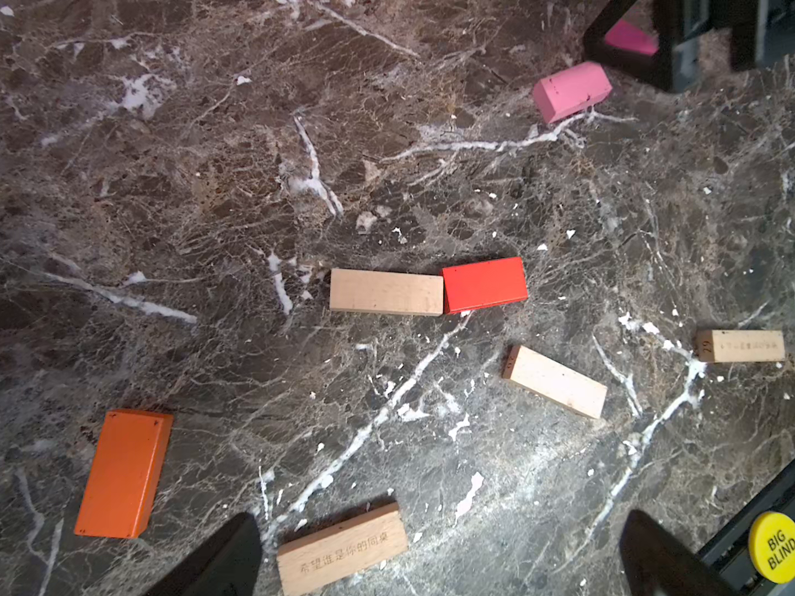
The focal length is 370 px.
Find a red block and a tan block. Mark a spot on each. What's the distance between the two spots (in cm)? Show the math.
Red block: at (484, 284), depth ≈ 26.2 cm
Tan block: at (387, 291), depth ≈ 24.7 cm
Gap across the image ≈ 6.7 cm
Depth gap = 26.2 - 24.7 = 1.5 cm
Total distance = √(gap across the image² + depth gap²) = √(6.7² + 1.5²) = 6.9 cm
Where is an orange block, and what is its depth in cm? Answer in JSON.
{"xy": [124, 474], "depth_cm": 20.2}
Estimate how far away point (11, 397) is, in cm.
20.7
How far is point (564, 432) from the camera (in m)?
0.279
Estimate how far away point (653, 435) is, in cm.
29.6
